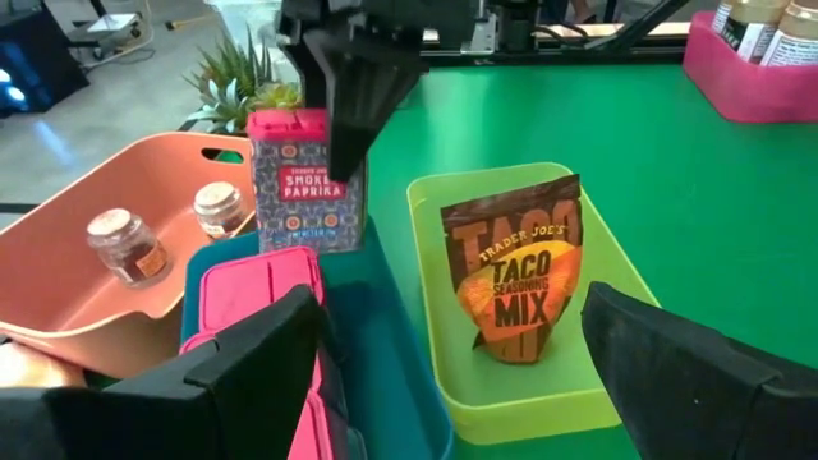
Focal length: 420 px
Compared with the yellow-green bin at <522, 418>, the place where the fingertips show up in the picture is higher.
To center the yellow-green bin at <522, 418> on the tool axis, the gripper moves 0.045 m right and 0.102 m down.
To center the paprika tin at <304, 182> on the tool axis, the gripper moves 0.070 m left and 0.004 m up.
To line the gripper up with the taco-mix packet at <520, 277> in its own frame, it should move 0.050 m right and 0.047 m down.
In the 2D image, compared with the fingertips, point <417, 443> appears lower.
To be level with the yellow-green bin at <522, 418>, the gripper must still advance 0.067 m.
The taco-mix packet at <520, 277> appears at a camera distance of 0.232 m.
